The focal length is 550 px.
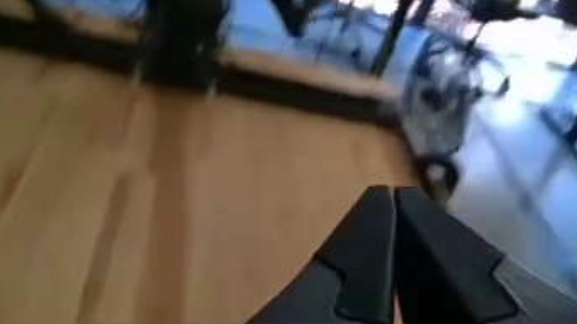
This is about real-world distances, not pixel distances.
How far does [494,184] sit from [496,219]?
0.30 meters

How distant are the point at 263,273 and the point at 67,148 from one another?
27.3 centimetres

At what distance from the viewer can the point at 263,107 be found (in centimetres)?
85.5

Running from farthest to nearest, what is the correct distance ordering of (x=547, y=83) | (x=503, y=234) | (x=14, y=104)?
(x=547, y=83) → (x=503, y=234) → (x=14, y=104)

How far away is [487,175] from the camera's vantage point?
2.64 meters

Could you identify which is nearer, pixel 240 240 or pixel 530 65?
pixel 240 240

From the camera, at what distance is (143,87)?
0.81 meters

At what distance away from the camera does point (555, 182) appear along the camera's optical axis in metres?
2.77

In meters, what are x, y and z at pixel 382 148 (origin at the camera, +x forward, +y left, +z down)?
(0.866, -0.151, -0.022)

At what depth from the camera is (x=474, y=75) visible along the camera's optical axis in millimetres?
3332

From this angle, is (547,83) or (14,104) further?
(547,83)

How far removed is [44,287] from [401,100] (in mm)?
673

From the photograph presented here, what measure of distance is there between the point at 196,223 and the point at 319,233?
145mm

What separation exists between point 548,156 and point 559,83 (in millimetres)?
1107

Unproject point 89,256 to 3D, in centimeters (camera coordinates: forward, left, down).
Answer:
(54.6, 18.5, 8.8)

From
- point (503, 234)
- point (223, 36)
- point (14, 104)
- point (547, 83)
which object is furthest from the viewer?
point (547, 83)

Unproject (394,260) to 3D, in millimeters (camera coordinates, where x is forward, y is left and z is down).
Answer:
(78, -15, 14)

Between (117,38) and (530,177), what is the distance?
2421 millimetres

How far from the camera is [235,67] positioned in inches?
35.60

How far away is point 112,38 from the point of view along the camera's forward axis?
0.86 m

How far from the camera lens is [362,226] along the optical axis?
0.09 metres

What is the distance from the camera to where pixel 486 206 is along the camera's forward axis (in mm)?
2408

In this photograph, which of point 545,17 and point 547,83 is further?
point 547,83
